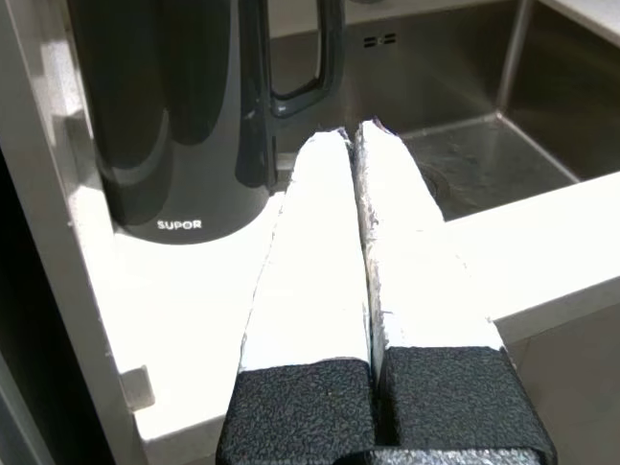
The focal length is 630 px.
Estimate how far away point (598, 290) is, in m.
0.458
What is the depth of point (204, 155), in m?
0.415
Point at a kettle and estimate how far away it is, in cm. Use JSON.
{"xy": [169, 70], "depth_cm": 36.8}
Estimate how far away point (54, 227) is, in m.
0.248
